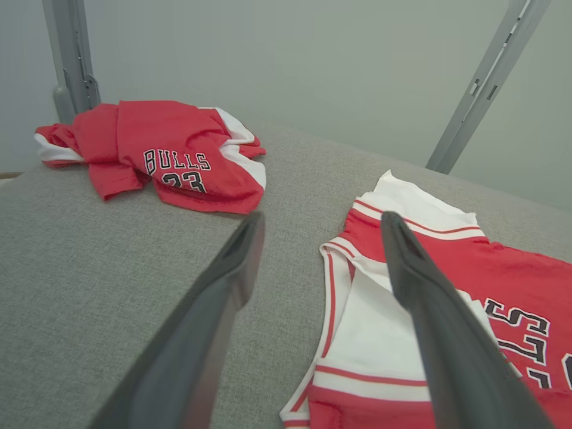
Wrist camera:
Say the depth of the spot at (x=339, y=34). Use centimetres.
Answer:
64.6
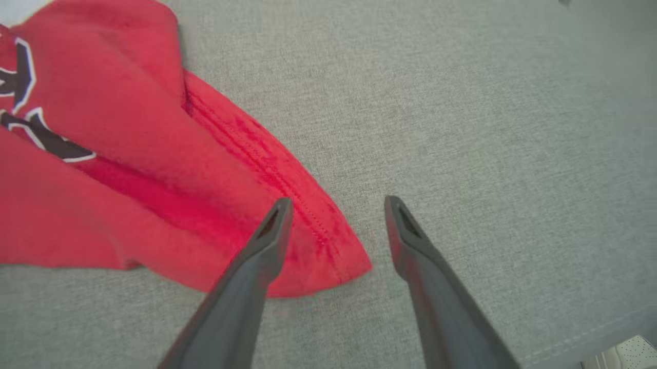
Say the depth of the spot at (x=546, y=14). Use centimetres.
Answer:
22.7
